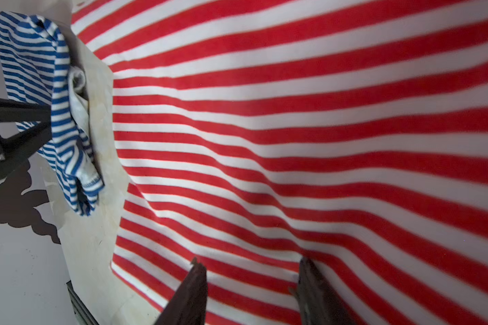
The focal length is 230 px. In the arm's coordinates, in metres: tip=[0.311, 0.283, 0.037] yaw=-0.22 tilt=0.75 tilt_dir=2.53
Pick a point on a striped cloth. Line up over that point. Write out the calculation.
Striped cloth: pixel (351, 97)
Where the gripper would land: (277, 248)
Gap right in the picture ≈ 0.030 m
Gap up in the picture ≈ 0.067 m
Picture right, in the arm's axes = (cos(yaw), sin(yaw)) = (cos(-0.22), sin(-0.22)) = (0.976, -0.218)
Picture up, in the arm's axes = (-sin(yaw), cos(yaw)) = (0.218, 0.976)
Move = gap right × picture right + gap up × picture up = 0.030 × (0.976, -0.218) + 0.067 × (0.218, 0.976) = (0.044, 0.059) m
Goal = tip + move = (0.311, 0.283) + (0.044, 0.059) = (0.355, 0.342) m
Distance to move = √(0.044² + 0.059²) = 0.074 m
Lined up to begin with (within 0.02 m)? 0.074 ≥ 0.02, so no
